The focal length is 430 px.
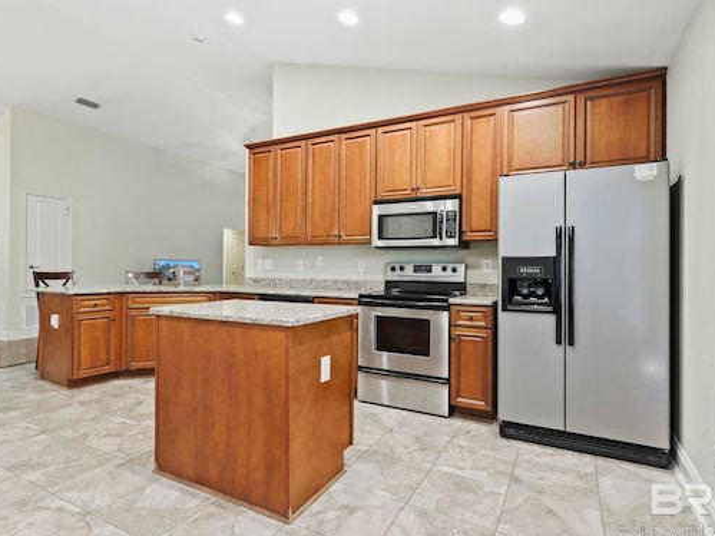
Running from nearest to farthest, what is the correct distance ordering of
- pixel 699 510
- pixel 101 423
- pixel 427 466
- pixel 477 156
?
pixel 699 510 → pixel 427 466 → pixel 101 423 → pixel 477 156

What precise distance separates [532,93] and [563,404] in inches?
89.0

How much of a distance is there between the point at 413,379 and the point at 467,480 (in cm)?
114

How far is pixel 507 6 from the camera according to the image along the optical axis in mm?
2680

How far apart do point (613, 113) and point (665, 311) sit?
1442mm

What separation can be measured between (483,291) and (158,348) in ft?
8.69

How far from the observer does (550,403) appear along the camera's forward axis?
9.22 ft

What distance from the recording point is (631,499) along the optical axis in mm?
2197

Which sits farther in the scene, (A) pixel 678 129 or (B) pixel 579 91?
(B) pixel 579 91

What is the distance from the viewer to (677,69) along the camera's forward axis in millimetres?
2701

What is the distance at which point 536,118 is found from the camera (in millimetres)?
3363

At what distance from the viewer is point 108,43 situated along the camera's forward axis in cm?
487

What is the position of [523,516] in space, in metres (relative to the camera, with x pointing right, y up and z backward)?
(0.76, -1.14, -2.01)

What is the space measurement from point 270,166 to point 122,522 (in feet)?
11.5

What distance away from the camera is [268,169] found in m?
4.56

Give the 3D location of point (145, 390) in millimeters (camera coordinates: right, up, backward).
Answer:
(-1944, -1121, -3820)

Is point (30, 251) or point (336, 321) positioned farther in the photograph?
point (30, 251)

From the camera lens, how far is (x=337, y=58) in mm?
4169

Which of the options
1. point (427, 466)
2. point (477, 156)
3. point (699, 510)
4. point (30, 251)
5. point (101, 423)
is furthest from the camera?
point (30, 251)

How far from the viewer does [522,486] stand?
2292mm

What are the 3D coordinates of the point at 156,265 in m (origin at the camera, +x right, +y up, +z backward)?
(-3.84, 0.04, -8.00)

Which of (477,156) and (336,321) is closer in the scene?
(336,321)

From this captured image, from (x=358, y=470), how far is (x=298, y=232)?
2.55 m
